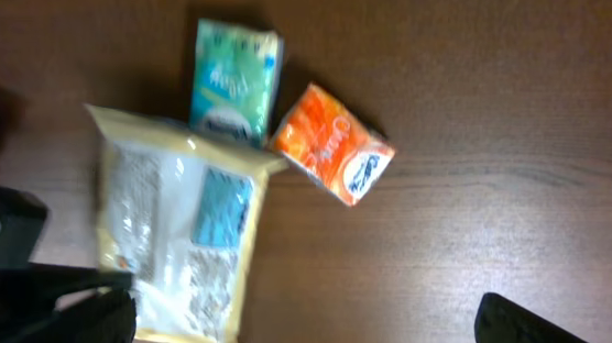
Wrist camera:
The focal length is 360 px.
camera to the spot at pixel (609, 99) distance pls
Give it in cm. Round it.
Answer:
24 cm
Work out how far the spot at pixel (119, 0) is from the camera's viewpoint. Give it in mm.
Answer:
245 mm
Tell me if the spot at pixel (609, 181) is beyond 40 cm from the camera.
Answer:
no
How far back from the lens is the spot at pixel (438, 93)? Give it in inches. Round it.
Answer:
10 in
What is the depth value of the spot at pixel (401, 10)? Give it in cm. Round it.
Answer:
23 cm
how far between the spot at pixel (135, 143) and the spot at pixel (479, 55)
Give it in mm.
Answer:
239 mm
